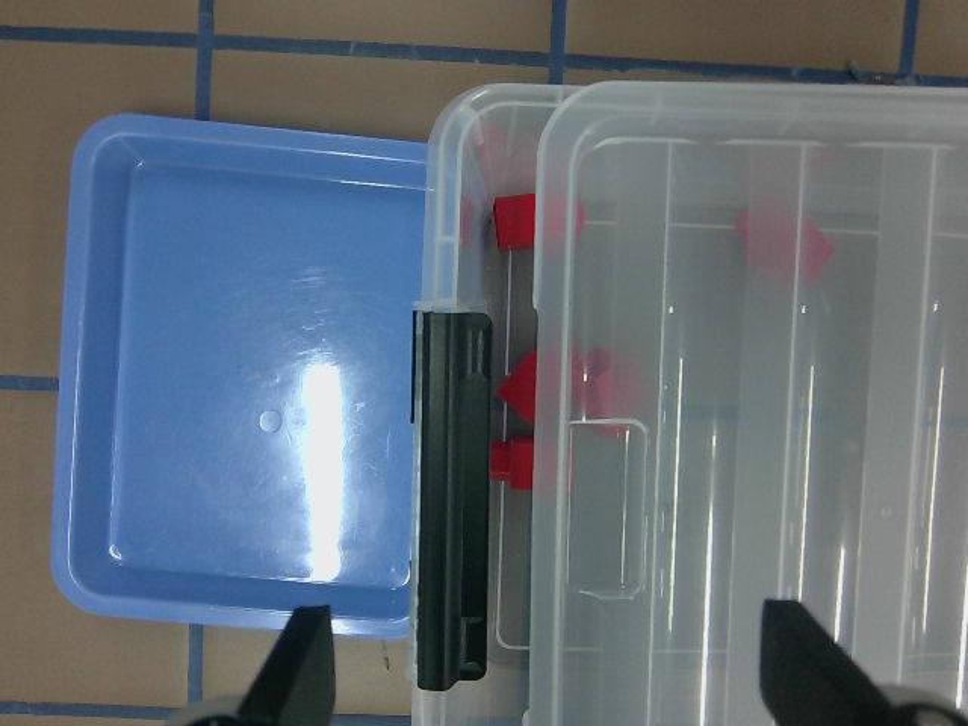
With the gripper as reference, the shallow blue tray near (244, 283) sits to the left.
Pointing the TCP at the shallow blue tray near (244, 283) means moving it in the image up.
For the fingertips to be even with the shallow blue tray near (244, 283), the arm must advance 333mm.
